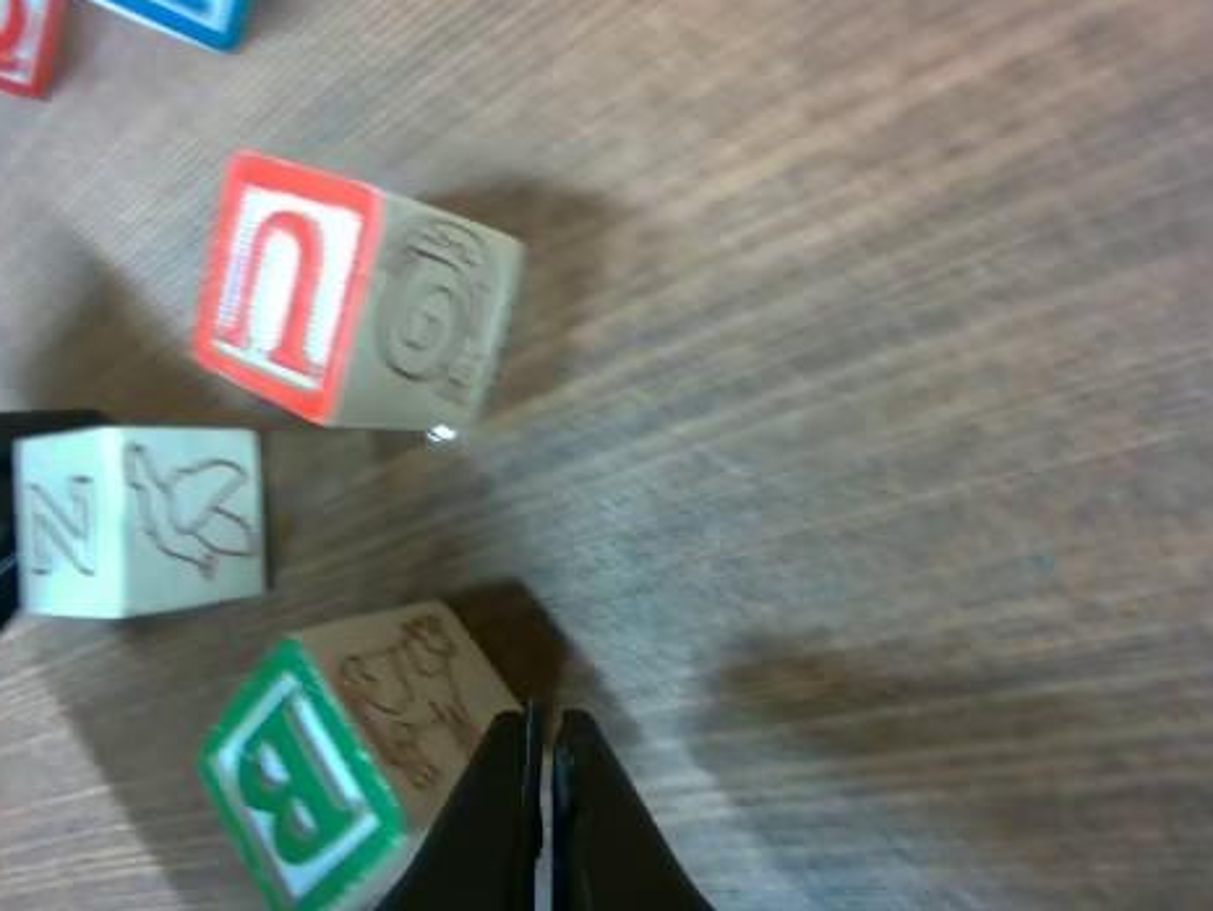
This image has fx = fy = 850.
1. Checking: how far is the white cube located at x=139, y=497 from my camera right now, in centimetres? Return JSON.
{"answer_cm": 13.4}
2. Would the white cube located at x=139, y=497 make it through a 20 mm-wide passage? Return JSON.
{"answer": false}
